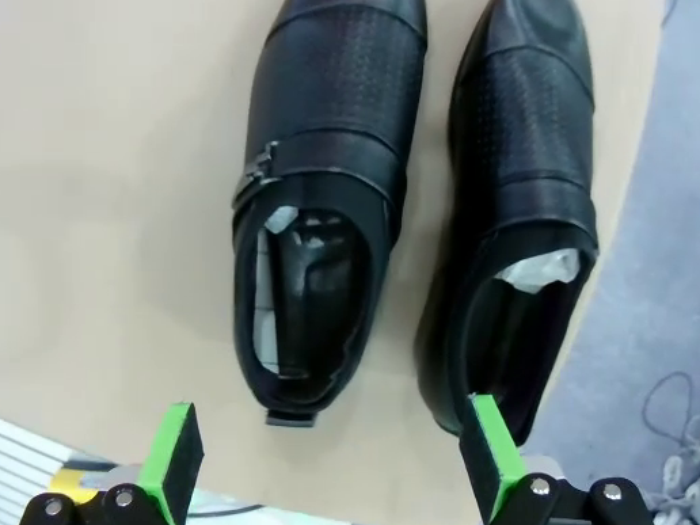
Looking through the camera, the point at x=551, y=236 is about 20.4 centimeters away.
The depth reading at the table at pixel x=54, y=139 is 27.6 centimeters.
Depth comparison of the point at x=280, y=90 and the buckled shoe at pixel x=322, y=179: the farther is the point at x=280, y=90.
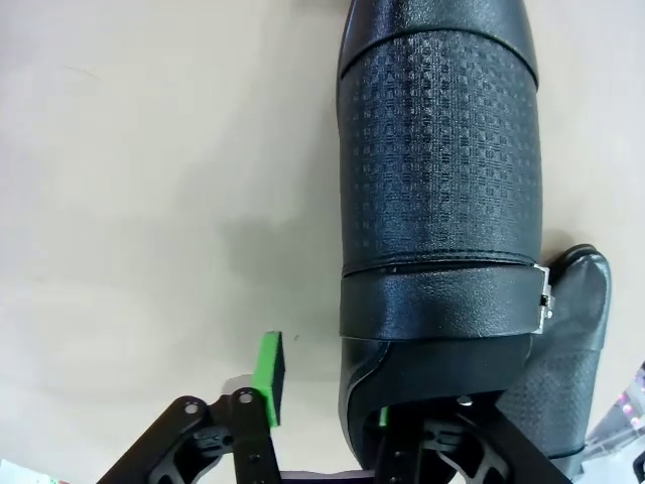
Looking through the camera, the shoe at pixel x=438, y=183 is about 10.4 centimeters away.
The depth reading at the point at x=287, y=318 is 21.0 centimeters.
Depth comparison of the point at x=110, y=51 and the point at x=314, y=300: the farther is the point at x=314, y=300.
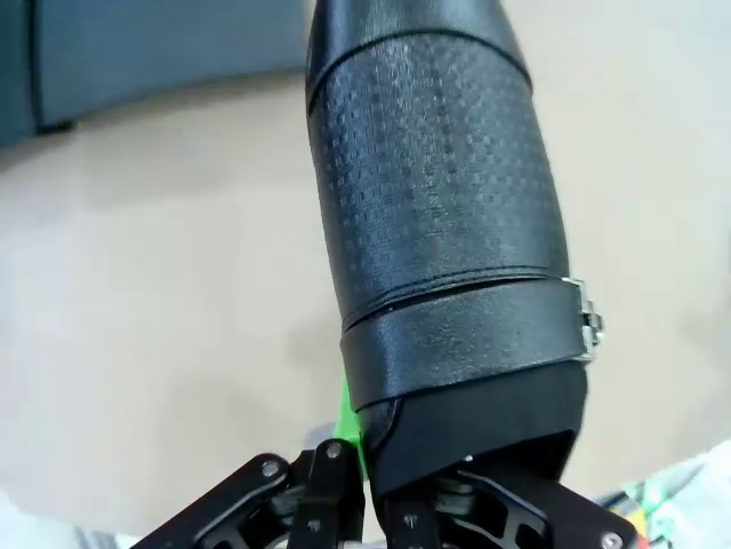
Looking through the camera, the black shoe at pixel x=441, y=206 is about 8.9 centimeters away.
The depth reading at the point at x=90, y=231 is 30.0 centimeters.
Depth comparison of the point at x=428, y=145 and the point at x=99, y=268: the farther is the point at x=99, y=268.
